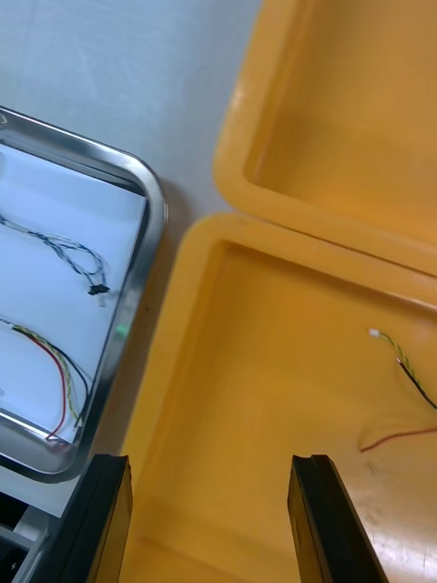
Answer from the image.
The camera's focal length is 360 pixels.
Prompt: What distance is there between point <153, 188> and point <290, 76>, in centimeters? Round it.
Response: 12

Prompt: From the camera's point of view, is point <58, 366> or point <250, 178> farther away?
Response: point <58, 366>

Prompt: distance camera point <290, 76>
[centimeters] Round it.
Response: 23

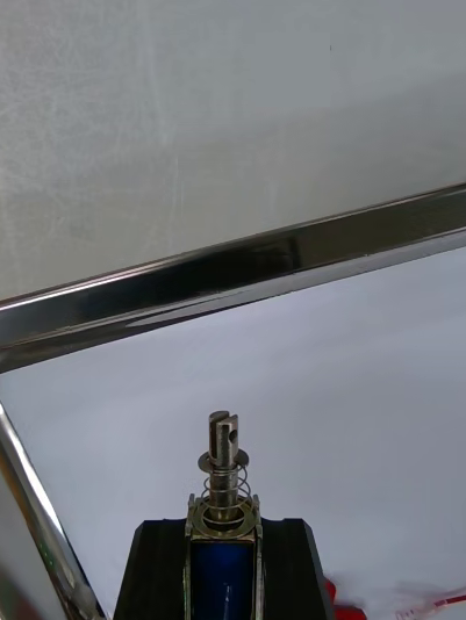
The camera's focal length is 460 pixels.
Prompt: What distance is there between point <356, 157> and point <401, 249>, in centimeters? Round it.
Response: 4

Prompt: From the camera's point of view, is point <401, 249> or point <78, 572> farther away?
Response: point <78, 572>

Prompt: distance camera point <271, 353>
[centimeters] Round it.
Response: 16

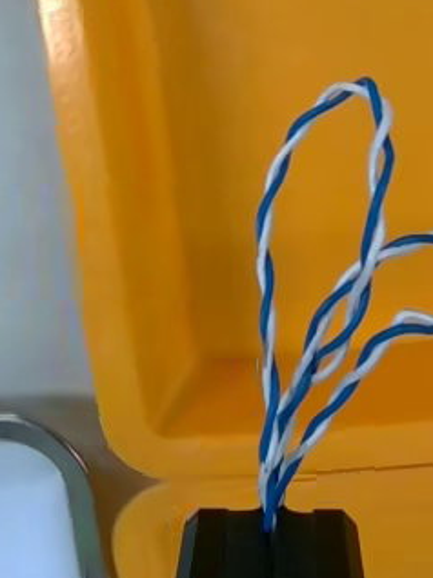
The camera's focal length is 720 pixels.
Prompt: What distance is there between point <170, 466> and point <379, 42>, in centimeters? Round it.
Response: 18

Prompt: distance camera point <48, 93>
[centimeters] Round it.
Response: 31

